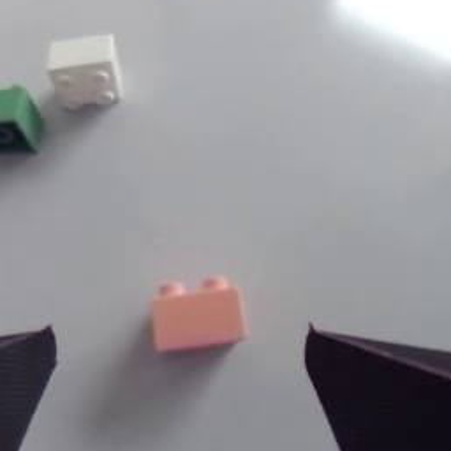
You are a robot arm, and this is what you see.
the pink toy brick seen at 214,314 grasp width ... 1.8 cm.
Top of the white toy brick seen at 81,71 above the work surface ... 3.1 cm.
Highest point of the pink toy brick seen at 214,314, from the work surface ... 3.2 cm.
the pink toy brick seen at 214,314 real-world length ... 3.1 cm.
